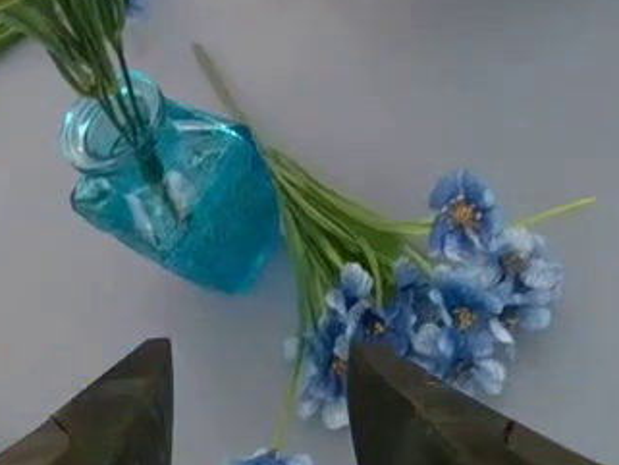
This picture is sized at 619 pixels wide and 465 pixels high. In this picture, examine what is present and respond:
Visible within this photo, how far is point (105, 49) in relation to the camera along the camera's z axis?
0.19m

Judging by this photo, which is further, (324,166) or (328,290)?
(324,166)

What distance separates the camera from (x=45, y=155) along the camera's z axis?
42.1cm

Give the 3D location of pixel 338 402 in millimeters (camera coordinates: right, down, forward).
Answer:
(12, 78, 288)

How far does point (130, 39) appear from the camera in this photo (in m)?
0.45

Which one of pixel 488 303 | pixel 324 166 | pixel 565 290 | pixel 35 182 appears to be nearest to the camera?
pixel 488 303

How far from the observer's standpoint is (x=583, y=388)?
273 mm

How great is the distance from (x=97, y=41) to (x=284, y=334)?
0.18 meters

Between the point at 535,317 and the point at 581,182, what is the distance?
0.08 meters

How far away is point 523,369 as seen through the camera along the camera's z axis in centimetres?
28.1

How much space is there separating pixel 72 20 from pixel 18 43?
1.205 feet

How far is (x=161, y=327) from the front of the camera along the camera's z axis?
1.107 feet

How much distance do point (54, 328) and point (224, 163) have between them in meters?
0.17

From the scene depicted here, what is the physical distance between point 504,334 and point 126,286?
0.21 m

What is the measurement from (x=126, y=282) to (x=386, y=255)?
0.16 metres

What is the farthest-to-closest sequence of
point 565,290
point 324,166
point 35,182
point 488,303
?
point 35,182 → point 324,166 → point 565,290 → point 488,303

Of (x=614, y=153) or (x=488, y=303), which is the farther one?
(x=614, y=153)

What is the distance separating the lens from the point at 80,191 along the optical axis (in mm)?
263

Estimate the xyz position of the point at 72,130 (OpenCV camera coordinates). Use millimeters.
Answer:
(-97, -42, 244)

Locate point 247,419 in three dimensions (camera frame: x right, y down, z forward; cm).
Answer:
(-3.1, 9.2, 30.2)

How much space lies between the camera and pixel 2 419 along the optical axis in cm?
33.8

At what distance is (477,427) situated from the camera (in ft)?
0.24

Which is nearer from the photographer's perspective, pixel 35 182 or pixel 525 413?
pixel 525 413
